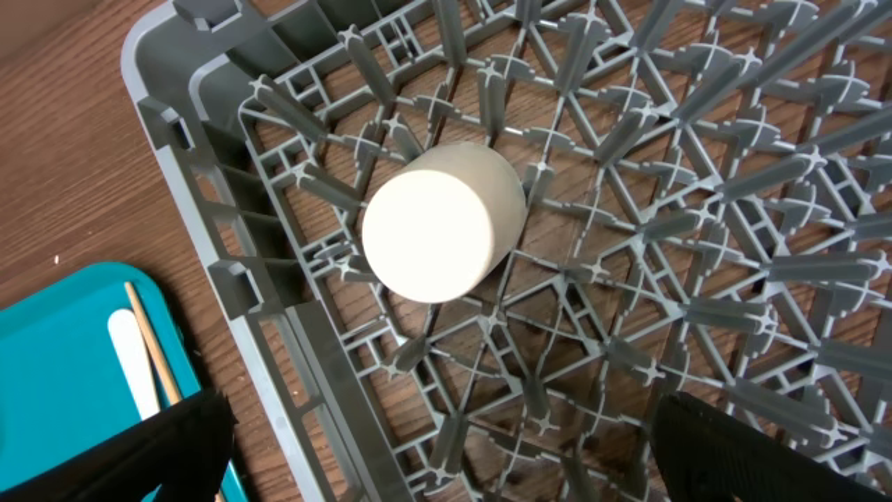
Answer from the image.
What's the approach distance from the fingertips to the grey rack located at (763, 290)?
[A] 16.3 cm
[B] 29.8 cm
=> A
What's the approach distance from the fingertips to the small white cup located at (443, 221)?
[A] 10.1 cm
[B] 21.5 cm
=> A
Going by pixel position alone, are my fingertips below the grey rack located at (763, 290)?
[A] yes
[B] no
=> A
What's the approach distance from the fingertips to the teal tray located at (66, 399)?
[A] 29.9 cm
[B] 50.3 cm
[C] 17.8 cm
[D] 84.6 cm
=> C
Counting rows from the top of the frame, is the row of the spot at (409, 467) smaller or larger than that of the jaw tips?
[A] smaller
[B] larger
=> B
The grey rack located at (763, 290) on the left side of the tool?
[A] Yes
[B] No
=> B
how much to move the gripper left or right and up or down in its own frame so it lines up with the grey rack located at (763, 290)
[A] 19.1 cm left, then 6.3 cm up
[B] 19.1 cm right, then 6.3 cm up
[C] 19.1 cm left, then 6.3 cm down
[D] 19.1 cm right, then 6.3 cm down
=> D
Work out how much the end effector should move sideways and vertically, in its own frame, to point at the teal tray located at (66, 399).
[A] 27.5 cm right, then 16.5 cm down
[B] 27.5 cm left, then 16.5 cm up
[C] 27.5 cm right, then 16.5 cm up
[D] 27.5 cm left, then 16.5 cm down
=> D
